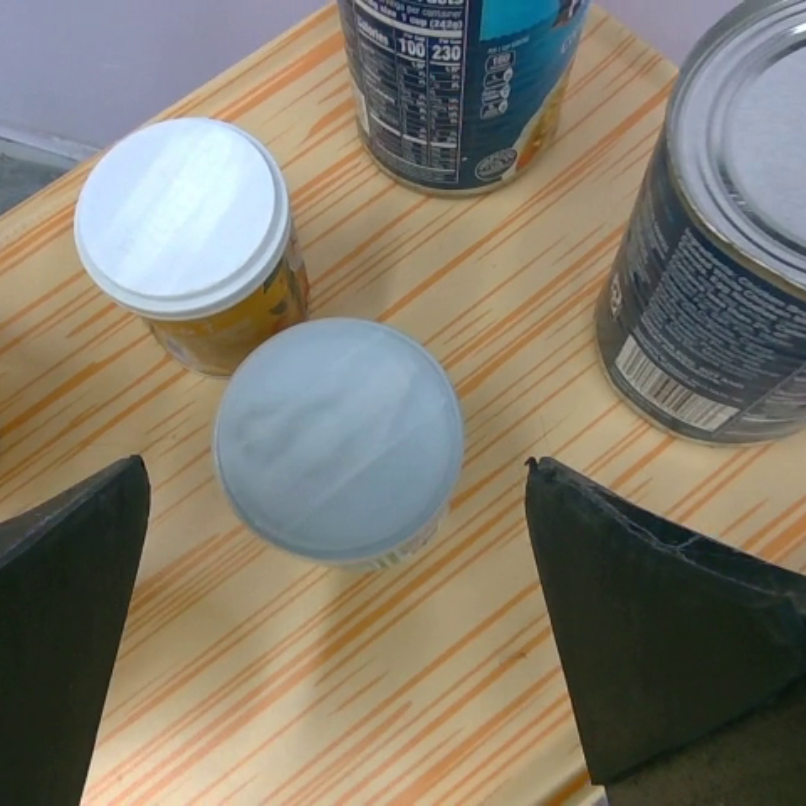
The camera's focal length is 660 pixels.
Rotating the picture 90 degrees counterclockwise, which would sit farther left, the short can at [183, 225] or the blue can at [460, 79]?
the blue can
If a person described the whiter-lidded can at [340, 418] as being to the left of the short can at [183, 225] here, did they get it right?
no
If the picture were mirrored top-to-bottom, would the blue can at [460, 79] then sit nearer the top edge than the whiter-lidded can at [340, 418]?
no
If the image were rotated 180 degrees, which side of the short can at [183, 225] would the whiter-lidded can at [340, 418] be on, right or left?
left
